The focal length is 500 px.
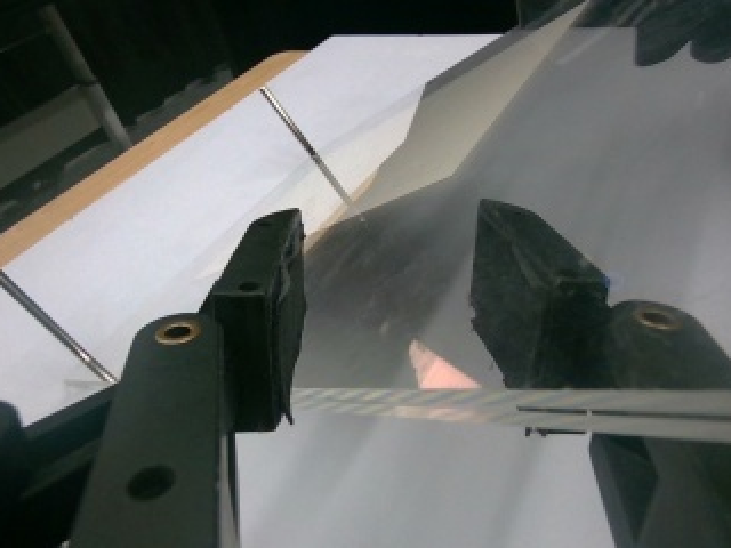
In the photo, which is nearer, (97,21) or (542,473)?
(542,473)

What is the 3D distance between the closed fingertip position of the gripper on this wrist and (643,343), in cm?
5.5

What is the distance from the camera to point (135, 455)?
53 mm

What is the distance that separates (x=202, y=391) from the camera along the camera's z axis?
6.3 cm

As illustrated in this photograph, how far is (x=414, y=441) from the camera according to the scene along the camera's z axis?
0.678ft

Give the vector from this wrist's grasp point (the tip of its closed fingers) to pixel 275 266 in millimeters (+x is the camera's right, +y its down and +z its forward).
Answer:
(-20, 3, -20)

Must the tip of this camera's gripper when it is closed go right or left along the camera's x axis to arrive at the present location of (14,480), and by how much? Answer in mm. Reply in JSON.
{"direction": "left", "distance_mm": 46}

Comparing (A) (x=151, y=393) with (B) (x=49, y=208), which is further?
(B) (x=49, y=208)

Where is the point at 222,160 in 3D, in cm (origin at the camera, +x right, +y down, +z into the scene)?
(-12.7, -10.0, 43.8)

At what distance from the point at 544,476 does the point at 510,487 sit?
0.045 feet

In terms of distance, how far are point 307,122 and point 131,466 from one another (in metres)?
0.444

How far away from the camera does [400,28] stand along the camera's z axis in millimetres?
1036

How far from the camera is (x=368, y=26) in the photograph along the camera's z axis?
3.582 feet

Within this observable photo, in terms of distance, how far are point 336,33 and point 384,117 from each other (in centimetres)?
85.8

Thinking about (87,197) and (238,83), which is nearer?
(87,197)

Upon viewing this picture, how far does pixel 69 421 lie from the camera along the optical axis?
0.226 ft

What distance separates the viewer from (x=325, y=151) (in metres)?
0.413

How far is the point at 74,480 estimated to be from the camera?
0.063 metres

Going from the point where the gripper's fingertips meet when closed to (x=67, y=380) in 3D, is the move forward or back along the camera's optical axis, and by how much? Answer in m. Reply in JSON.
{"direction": "forward", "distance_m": 0.164}

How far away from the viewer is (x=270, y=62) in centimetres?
66.5

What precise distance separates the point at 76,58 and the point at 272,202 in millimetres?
1665

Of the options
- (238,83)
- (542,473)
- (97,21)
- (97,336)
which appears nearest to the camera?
(542,473)

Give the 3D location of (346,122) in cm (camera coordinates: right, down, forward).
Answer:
(-1.8, -13.7, 44.9)

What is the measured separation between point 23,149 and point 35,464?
190.0 cm

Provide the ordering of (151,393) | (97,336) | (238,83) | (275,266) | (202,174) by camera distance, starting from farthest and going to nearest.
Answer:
(238,83) > (202,174) > (97,336) > (275,266) > (151,393)

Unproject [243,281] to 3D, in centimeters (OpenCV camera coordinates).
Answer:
(-2.0, 0.1, 8.2)

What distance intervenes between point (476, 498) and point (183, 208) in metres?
0.305
